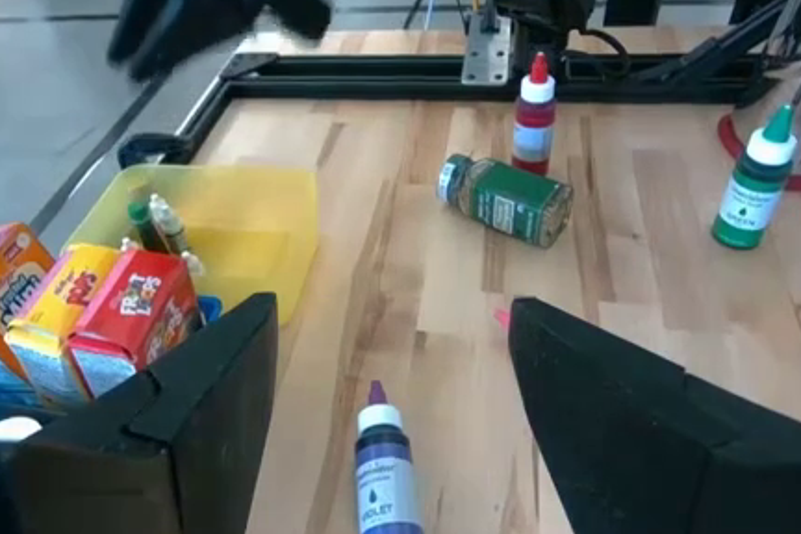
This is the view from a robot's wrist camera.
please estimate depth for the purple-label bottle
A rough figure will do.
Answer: Roughly 37 centimetres from the viewpoint.
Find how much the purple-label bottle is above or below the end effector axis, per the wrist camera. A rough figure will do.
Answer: Around 22 centimetres down, I think.
